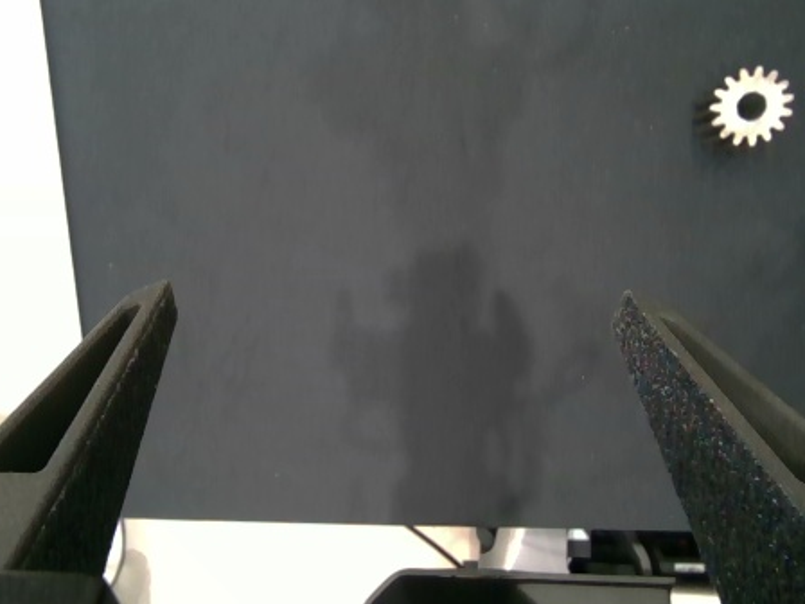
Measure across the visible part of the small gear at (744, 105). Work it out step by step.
Real size ≈ 4.0 cm
Opposite edges: (716, 102), (791, 110)
Size in pixels = √((791 - 716)² + (110 - 102)²) = 75 px
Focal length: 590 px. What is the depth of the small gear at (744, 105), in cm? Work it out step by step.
Distance = focal length × real size / size in pixels = 590 × 4.0 / 75 = 31.5 cm
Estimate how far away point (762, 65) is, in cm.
34.4
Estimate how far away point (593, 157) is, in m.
0.366
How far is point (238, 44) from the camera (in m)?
0.389
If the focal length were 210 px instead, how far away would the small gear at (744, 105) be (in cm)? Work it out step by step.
Distance = focal length × real size / size in pixels = 210 × 4.0 / 75 = 11.2 cm
